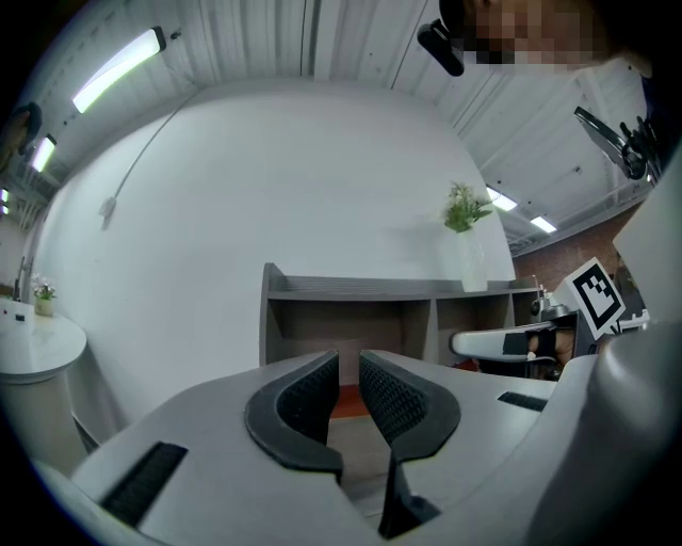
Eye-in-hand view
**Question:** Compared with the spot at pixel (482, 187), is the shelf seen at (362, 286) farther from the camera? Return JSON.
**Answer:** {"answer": false}

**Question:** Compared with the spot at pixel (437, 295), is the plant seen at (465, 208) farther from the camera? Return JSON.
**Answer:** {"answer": true}

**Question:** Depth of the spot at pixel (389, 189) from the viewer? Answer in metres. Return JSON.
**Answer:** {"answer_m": 0.511}

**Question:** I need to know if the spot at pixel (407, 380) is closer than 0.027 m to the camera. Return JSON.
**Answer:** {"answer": false}

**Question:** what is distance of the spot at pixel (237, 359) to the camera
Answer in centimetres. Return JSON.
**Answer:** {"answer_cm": 31.7}

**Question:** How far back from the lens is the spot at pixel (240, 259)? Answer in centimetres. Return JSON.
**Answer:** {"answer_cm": 37.6}

